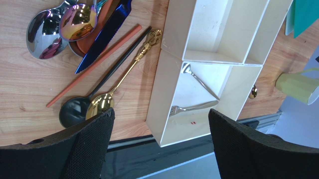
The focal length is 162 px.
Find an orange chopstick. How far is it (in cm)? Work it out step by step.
Position in the image: (94, 65)
Endpoints: (46, 106), (140, 25)
Span in the image = √((140 − 46)² + (106 − 25)²) = 124 px
Actual span ≈ 18.8 cm
Depth = focal length × actual span / span in the image = 162 × 18.8 / 124 = 24.6 cm
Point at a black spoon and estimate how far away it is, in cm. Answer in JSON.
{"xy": [74, 109], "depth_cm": 24.7}
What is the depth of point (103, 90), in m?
0.277
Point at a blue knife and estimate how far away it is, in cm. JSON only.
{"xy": [105, 35], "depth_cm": 21.6}
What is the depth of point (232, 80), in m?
0.417
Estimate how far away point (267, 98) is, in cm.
62.0
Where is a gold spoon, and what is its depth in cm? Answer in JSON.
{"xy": [99, 104], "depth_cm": 27.5}
